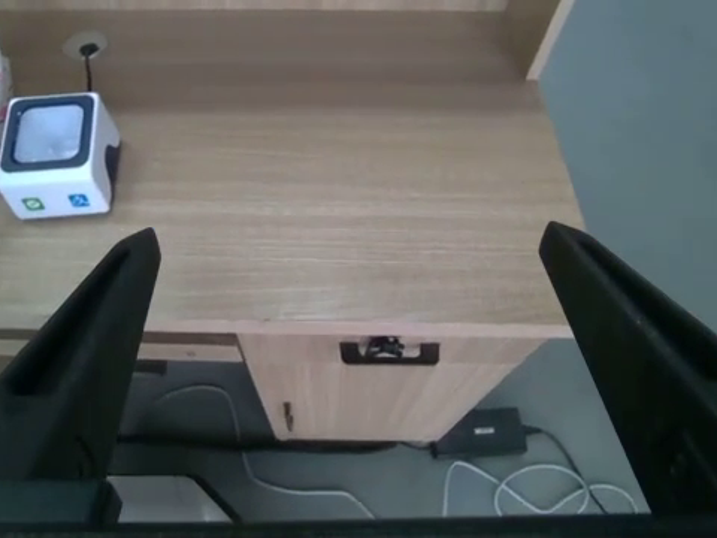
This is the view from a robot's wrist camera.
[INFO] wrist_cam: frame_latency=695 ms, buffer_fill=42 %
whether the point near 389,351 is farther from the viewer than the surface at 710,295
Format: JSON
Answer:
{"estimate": false}
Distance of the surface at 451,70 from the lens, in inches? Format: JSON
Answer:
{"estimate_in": 24.7}
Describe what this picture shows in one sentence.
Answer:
Two dark gripper fingers are held over a light wood-grain counter with a small white box-shaped device on its left side, and cables lie on the grey floor below.
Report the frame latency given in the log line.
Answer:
The frame latency is 695 ms.
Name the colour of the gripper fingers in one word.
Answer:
Black
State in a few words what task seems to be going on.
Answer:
Unclear; gripper open over a counter
